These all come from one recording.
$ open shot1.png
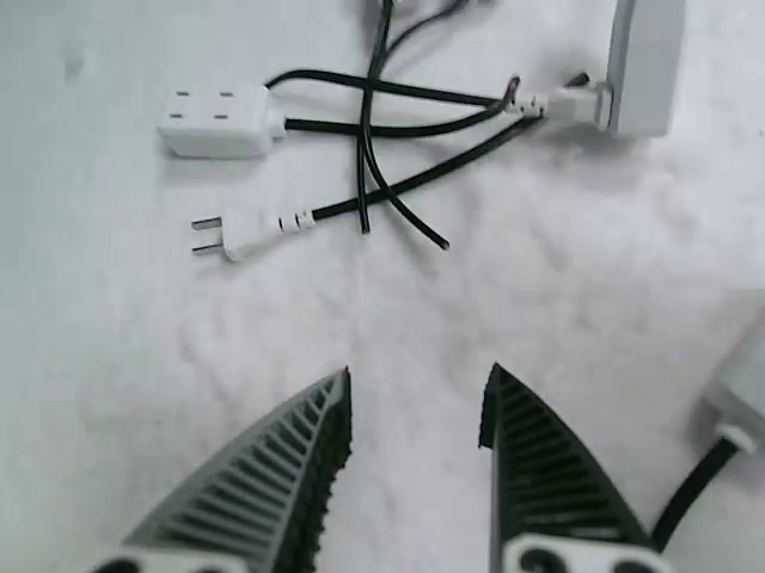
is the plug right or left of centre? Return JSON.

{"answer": "left"}

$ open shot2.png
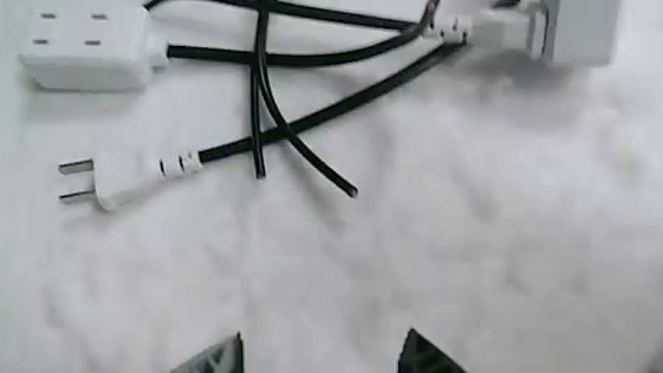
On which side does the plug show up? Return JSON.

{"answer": "left"}

